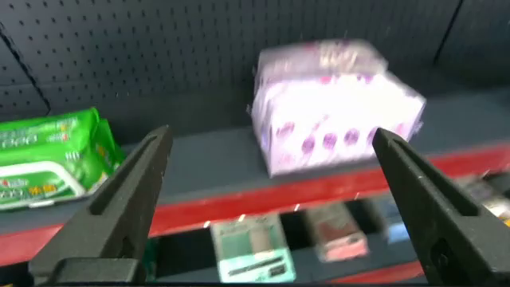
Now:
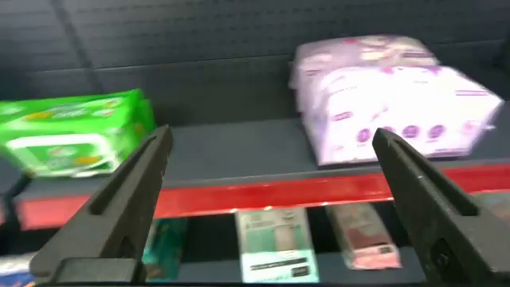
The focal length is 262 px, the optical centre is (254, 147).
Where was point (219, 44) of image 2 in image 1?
[179, 53]
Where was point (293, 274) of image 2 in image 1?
[271, 274]
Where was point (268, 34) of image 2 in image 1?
[228, 41]
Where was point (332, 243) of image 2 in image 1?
[305, 239]
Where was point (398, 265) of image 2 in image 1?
[366, 252]
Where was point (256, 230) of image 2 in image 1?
[231, 236]
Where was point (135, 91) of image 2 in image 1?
[92, 110]
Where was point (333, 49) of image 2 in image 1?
[292, 55]
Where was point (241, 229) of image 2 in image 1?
[216, 238]
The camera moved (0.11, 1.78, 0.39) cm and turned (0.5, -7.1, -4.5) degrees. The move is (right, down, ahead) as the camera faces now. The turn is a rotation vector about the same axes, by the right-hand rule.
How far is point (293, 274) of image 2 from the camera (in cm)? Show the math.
Same point in image 1: (271, 274)
Lens distortion: small
With the camera's turn undone = (271, 274) rotated by (-0.5, 7.1, 4.5) degrees = (294, 281)
Shift in y = 281 − 274 = 7 px, too small to triangulate
Depth ≈ 60.7 cm
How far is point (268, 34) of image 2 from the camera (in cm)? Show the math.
Same point in image 1: (228, 41)
Lens distortion: small
With the camera's turn undone = (228, 41) rotated by (-0.5, 7.1, 4.5) degrees = (269, 43)
Shift in y = 43 − 34 = 9 px, too small to triangulate
Depth ≈ 51.5 cm
